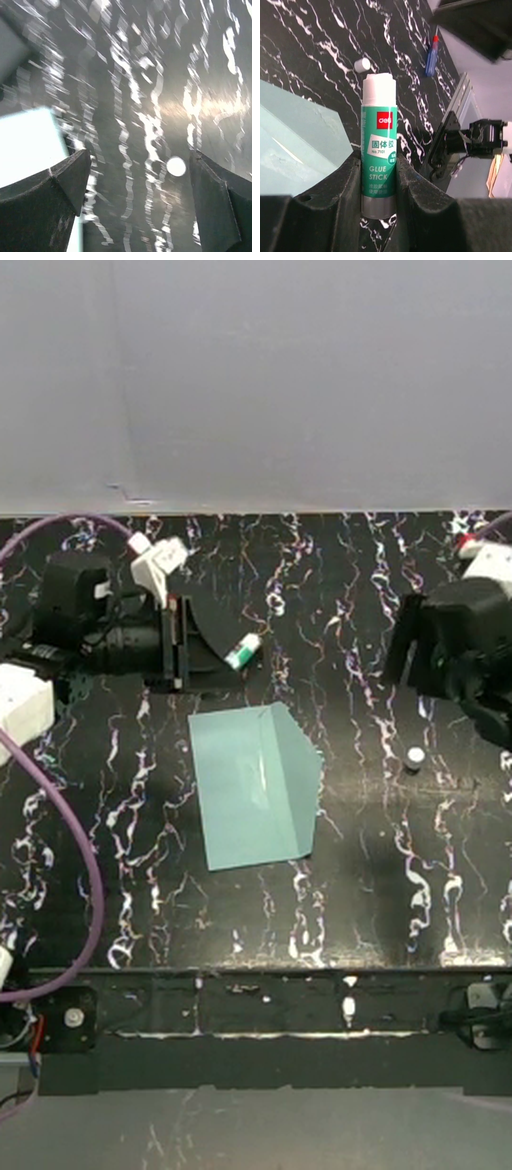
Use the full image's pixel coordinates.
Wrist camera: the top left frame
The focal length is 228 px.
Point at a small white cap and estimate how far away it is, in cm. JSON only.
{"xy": [176, 166], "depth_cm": 29.4}
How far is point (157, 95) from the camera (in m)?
0.299
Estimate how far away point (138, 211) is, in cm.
30.2
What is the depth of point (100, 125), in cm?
31.0
